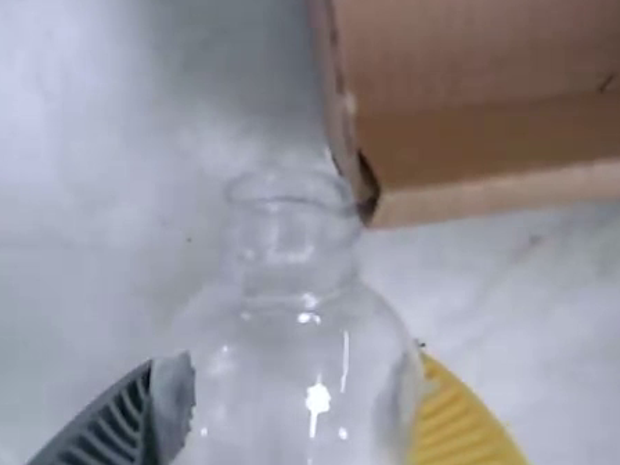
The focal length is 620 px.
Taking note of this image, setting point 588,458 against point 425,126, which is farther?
point 588,458

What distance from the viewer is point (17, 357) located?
14.5 centimetres

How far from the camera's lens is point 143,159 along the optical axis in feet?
0.45

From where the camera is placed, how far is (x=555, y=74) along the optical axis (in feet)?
0.45

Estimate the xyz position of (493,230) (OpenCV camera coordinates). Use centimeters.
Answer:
(4.1, 0.0, 14.5)

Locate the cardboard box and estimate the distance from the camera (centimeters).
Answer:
[512, 64], 13.6 centimeters

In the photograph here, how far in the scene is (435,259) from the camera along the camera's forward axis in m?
0.15

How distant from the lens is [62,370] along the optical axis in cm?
14.6

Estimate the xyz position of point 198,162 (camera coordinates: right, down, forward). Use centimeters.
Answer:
(-2.5, -1.5, 13.7)

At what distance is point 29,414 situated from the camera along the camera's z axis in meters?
0.15

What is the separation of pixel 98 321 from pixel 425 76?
0.300 ft

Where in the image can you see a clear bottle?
(291,453)

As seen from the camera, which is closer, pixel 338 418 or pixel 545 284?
pixel 338 418

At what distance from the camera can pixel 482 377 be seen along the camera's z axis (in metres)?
0.15

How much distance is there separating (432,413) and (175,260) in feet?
0.22

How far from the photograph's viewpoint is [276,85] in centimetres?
13.5

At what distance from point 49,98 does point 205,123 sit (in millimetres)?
34

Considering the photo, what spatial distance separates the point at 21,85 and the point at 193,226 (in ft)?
0.15
